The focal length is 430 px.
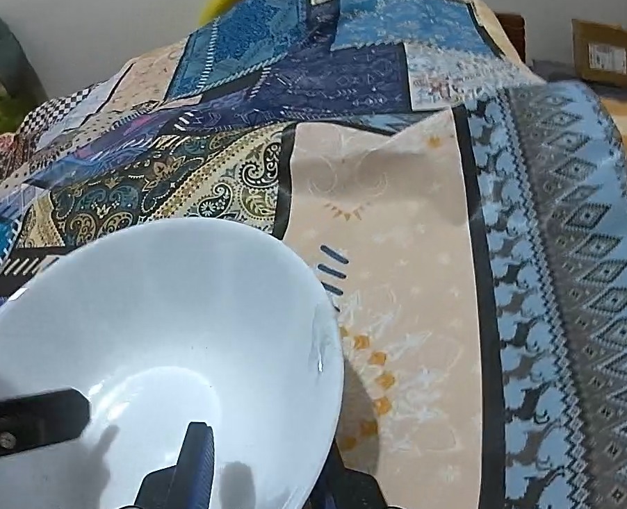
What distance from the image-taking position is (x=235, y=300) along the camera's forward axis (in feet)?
0.485

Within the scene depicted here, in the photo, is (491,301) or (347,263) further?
(347,263)

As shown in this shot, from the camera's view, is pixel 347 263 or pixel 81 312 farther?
pixel 347 263

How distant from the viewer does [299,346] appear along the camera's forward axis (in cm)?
12.3

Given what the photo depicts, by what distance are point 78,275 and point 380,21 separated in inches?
20.04

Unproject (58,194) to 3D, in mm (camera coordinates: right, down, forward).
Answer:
(-193, -54, 290)

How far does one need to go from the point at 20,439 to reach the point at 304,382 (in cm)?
9.5

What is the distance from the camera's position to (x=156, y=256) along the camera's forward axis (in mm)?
158

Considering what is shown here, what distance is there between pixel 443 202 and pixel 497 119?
0.060 meters

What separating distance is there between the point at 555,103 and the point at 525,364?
0.477 ft

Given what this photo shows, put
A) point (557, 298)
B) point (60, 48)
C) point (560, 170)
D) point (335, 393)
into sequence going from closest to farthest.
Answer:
point (335, 393) < point (557, 298) < point (560, 170) < point (60, 48)

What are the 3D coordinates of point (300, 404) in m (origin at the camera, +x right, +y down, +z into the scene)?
(-0.003, 0.042, 0.115)

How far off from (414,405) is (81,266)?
0.453 feet

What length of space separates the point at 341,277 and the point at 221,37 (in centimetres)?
61.6

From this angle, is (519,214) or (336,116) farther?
(336,116)

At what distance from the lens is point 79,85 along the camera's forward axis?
4.895 feet

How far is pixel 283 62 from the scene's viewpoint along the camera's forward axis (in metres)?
0.457

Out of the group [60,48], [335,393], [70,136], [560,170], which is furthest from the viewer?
[60,48]

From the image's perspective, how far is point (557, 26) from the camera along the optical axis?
1168 millimetres

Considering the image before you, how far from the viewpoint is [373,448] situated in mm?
127

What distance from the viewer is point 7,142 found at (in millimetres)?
869

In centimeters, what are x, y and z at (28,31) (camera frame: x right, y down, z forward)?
(-106.5, -97.0, 127.7)

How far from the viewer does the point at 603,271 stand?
0.147 m
